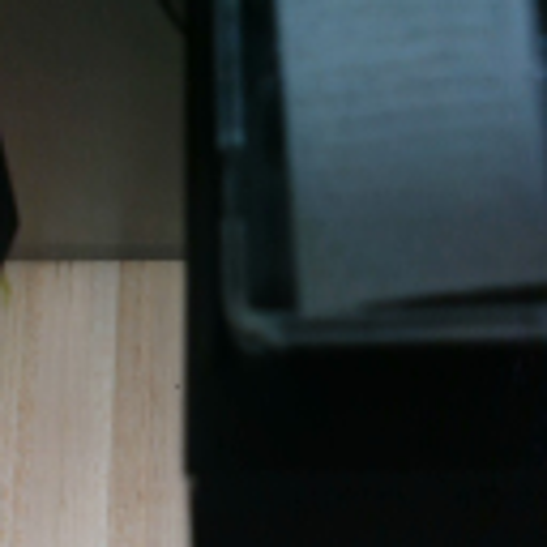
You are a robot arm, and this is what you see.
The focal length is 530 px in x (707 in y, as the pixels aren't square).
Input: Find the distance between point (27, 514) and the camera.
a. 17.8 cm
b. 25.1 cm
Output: a
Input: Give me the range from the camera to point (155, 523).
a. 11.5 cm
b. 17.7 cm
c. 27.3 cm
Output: b
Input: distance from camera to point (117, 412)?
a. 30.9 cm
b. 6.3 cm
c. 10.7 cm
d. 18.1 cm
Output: d
